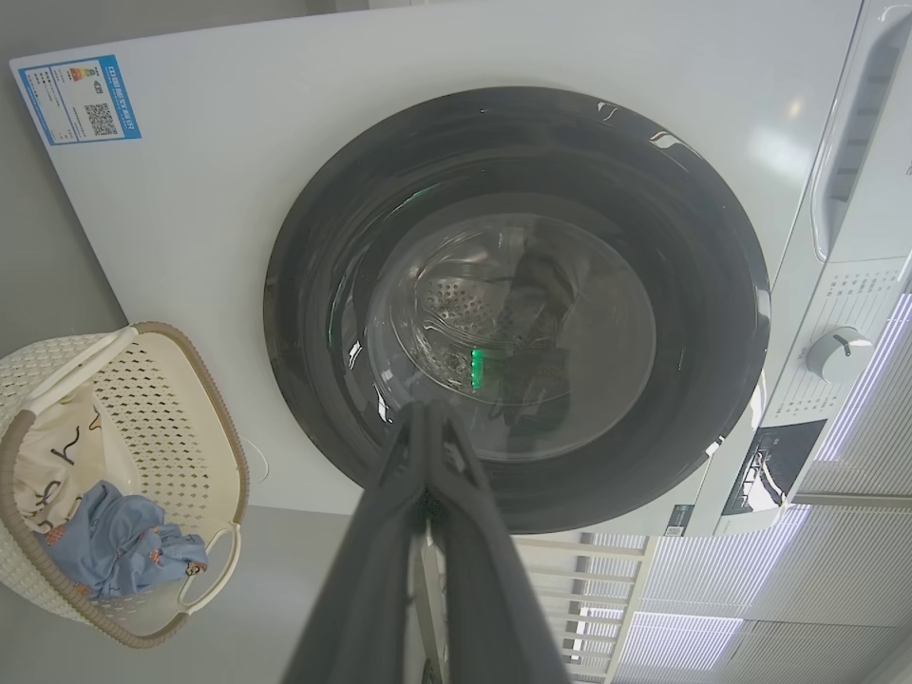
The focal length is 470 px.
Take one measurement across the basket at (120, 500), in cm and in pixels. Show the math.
Physical size ≈ 29.9 cm
Edges: (4, 358), (204, 604)
Apparent size = √((204 - 4)² + (604 - 358)²) = 317 px
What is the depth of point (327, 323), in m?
0.446
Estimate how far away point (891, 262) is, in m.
0.382
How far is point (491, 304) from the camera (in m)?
0.505
